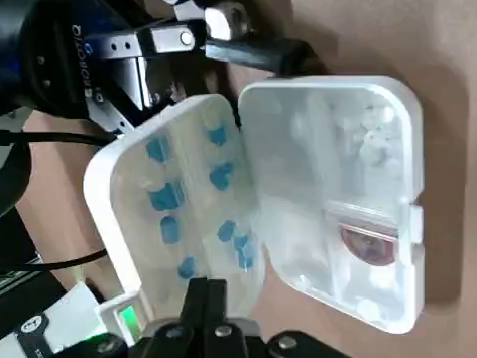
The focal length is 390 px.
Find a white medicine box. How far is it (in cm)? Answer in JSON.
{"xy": [317, 184], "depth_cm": 16.8}
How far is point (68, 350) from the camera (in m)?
0.102
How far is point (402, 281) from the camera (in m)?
0.153
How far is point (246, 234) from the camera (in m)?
0.197
